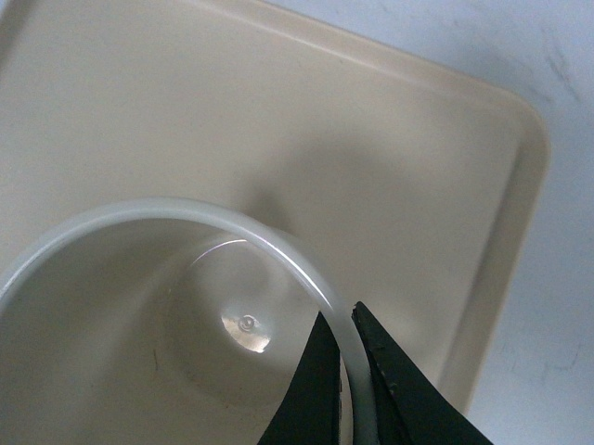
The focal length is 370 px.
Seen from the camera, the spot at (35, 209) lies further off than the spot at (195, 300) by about 3.7 cm.
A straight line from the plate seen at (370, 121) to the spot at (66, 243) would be 16.5 cm long.
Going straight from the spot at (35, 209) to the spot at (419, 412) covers 22.3 cm.
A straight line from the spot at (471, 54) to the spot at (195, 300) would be 20.1 cm long.
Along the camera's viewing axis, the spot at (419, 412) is 6.4 cm out.
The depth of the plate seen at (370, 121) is 20.3 cm.
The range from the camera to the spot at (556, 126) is 20.2 cm.
